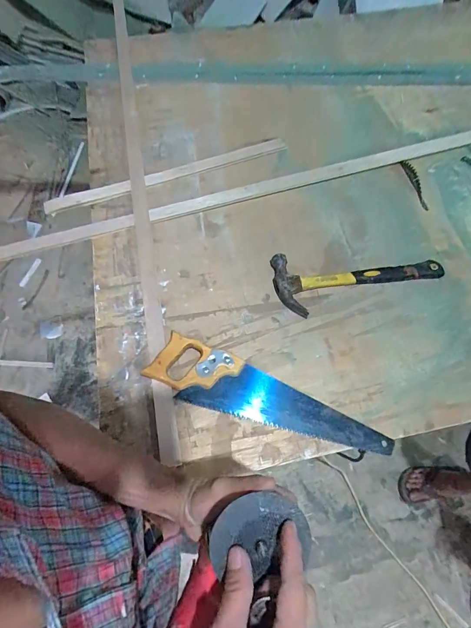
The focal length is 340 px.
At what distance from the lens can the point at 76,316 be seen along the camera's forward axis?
155.9cm

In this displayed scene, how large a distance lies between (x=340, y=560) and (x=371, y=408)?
2.922ft

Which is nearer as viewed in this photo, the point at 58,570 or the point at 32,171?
the point at 58,570

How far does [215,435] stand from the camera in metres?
0.552

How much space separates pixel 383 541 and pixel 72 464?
3.979ft

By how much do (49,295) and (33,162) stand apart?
925 mm

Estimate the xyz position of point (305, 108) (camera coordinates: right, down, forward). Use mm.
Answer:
(152, -449, 753)

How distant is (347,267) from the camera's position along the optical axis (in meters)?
0.685

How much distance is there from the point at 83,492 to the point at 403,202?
774 mm

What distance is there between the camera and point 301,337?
2.041ft

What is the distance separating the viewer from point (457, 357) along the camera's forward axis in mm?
608

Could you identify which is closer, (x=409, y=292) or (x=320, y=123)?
(x=409, y=292)

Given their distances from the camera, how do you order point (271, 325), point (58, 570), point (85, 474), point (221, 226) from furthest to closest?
point (221, 226) > point (271, 325) > point (85, 474) > point (58, 570)

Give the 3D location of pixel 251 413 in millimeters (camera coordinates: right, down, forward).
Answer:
(26, 162, 560)

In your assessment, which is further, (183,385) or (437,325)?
(437,325)

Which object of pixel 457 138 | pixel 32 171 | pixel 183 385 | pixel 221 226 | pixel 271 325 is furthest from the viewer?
pixel 32 171

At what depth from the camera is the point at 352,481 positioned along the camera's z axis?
1243 millimetres

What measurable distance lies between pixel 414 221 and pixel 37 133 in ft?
7.309

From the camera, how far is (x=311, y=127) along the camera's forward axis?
0.781 meters

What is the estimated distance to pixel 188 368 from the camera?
592mm

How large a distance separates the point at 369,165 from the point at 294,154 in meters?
0.170

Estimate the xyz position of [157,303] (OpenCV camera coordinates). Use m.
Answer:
(-0.148, -0.019, 0.653)

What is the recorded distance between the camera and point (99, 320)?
64.3cm
